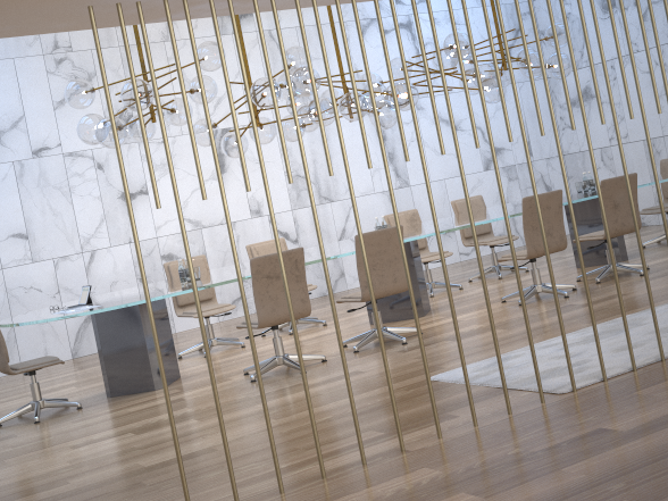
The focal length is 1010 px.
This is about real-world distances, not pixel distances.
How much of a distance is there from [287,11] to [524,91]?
13.9ft

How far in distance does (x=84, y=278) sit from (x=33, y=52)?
9.38ft

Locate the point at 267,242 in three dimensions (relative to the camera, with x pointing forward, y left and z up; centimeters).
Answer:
(1123, 74, 9)

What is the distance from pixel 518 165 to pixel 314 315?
535 centimetres

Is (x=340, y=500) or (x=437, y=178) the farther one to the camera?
(x=437, y=178)

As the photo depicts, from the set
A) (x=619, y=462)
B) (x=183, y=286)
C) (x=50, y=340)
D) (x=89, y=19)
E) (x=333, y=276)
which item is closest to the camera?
(x=619, y=462)

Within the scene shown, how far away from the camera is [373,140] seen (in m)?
14.5

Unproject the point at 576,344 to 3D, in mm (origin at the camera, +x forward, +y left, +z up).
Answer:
(7116, -1661, -644)

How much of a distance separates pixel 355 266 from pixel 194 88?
5359 mm

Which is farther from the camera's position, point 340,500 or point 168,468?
point 168,468

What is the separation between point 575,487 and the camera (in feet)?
14.0

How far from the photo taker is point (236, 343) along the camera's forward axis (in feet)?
34.0

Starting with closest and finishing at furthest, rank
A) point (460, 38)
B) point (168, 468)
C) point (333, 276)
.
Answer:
1. point (168, 468)
2. point (460, 38)
3. point (333, 276)

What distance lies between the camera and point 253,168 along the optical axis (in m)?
13.5

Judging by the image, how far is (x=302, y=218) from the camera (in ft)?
45.5

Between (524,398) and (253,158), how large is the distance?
8143mm

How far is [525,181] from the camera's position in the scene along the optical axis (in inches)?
625

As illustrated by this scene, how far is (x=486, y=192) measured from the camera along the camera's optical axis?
50.8ft

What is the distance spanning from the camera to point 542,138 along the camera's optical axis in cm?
1609

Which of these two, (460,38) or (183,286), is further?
(460,38)

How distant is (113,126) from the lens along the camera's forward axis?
4.59 meters

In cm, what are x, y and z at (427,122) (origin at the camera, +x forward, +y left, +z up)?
(1500, -138, 191)

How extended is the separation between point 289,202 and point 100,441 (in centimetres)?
717
